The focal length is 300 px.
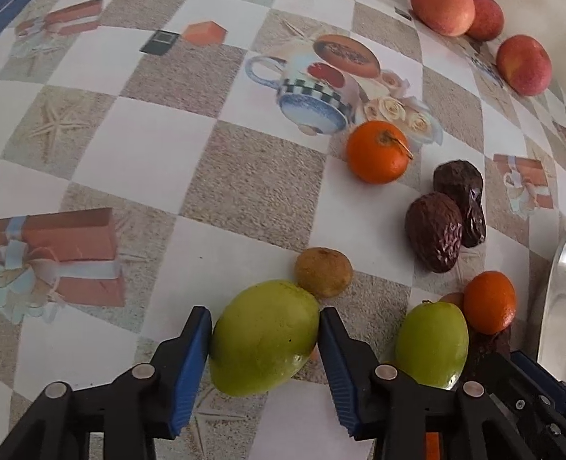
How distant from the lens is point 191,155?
15.4 centimetres

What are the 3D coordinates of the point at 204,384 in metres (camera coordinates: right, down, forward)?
(-0.036, 0.073, 0.126)

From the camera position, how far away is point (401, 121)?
0.192m

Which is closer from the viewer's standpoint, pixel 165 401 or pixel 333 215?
pixel 165 401

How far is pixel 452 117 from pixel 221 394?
25.1 centimetres

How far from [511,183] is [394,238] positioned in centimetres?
14.9

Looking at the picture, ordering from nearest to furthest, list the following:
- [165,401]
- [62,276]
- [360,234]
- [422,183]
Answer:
[165,401] < [62,276] < [360,234] < [422,183]

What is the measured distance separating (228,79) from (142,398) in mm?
175

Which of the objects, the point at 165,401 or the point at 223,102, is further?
the point at 223,102

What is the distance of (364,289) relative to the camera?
0.156 metres

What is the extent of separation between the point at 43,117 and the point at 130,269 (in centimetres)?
12.1

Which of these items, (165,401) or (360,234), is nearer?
(165,401)

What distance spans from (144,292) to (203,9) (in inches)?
8.18

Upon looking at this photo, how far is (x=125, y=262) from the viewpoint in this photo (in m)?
0.132

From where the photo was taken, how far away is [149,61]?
0.163 m

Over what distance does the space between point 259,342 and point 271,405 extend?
0.057m

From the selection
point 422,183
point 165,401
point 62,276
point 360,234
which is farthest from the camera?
point 422,183

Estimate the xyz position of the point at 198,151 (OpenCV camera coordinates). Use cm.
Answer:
(-4.5, -4.3, 15.5)

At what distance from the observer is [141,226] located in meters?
0.138

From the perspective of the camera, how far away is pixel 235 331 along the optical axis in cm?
10.0

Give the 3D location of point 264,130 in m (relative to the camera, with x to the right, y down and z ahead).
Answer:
(-0.010, -0.057, 0.167)

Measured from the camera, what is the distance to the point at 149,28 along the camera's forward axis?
169 millimetres

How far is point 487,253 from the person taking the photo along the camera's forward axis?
0.184m
